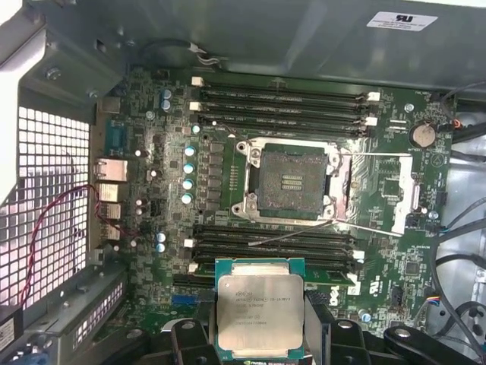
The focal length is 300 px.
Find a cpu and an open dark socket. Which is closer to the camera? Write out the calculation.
Cpu: at (257, 307), depth: about 14.6 cm
Open dark socket: at (292, 183), depth: about 27.0 cm
Compare the depths: 14.6 < 27.0
Answer: cpu
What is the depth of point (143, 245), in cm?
27.4
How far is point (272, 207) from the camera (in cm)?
27.1
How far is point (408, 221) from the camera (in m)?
0.28
